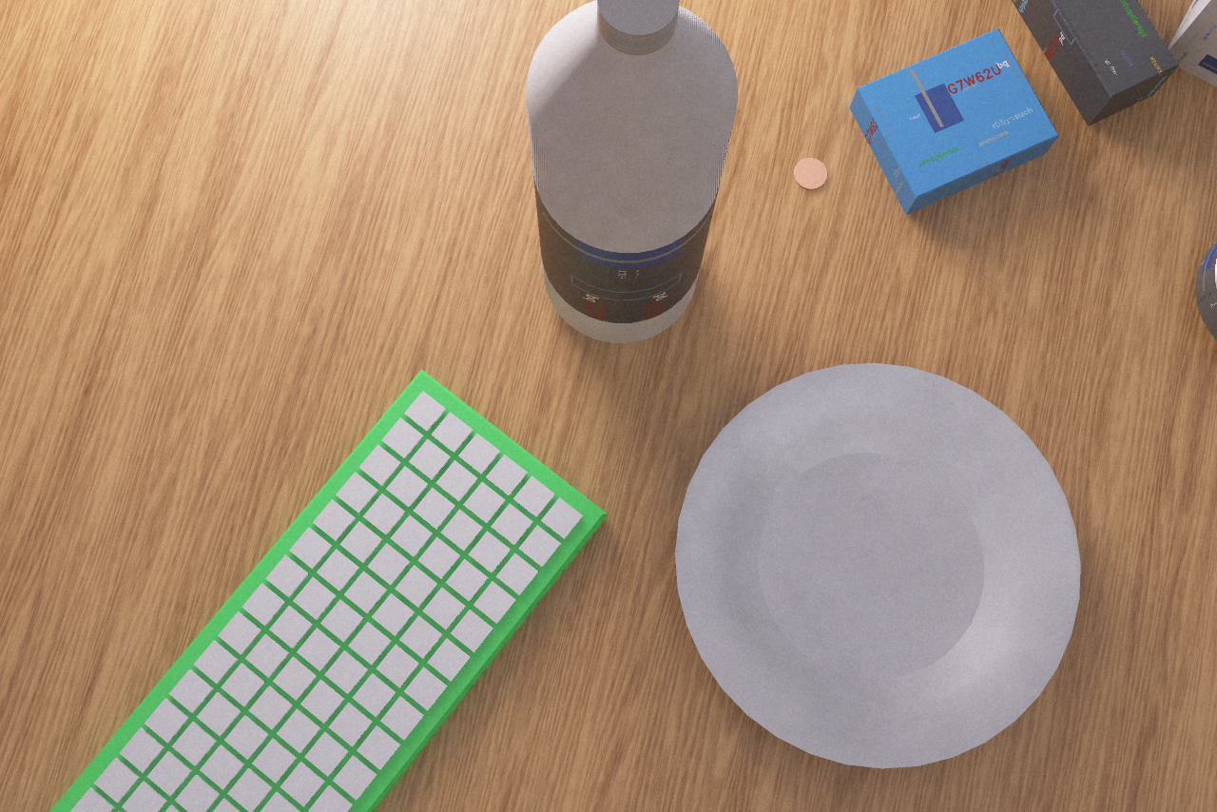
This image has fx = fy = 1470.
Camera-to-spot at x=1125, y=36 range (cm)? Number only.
82.8
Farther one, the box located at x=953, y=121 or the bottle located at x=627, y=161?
box
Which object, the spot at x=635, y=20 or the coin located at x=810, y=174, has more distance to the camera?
coin located at x=810, y=174
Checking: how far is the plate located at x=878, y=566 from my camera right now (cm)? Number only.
79.5
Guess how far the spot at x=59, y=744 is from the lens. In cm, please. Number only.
77.2
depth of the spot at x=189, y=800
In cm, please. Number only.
75.0
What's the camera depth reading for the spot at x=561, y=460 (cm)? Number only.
81.0
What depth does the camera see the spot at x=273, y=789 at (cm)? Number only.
75.5
